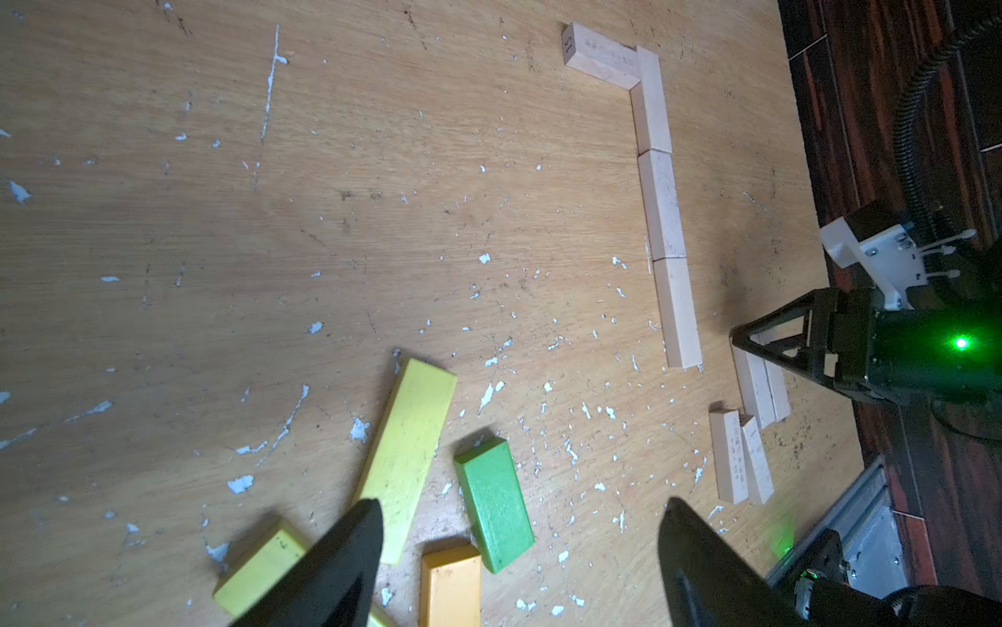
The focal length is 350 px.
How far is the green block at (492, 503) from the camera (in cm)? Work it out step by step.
Physical span ≈ 3.3 cm
Edges: (467, 511), (523, 495)
Apparent span = √((523 - 467)² + (511 - 495)²) = 58 px
Depth = focal length × physical span / apparent span = 350 × 3.3 / 58 = 19.9 cm
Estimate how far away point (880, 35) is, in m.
0.490
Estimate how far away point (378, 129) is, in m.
0.200
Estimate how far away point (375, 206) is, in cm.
19.4
